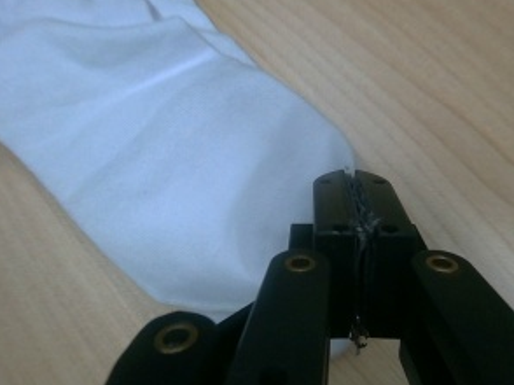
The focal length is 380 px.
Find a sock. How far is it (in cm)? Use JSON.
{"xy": [158, 153], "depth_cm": 14.3}
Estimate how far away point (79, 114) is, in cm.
15.0
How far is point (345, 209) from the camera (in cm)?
8.8
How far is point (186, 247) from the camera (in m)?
0.13
